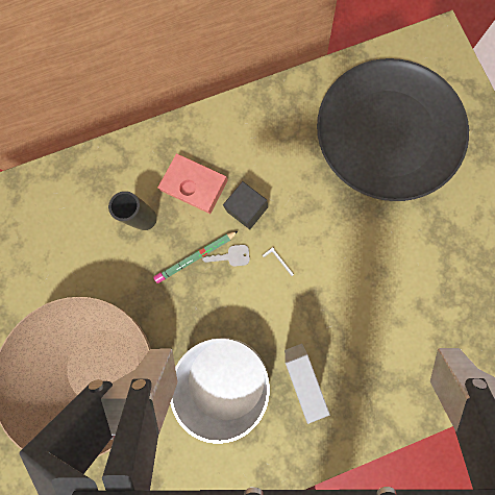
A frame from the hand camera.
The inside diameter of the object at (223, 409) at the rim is 0.10 metres.
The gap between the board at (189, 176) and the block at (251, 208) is 0.02 metres.
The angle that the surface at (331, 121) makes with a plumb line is 69 degrees.
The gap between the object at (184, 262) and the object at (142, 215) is 0.06 metres.
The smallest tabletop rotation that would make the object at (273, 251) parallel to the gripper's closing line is 52 degrees.
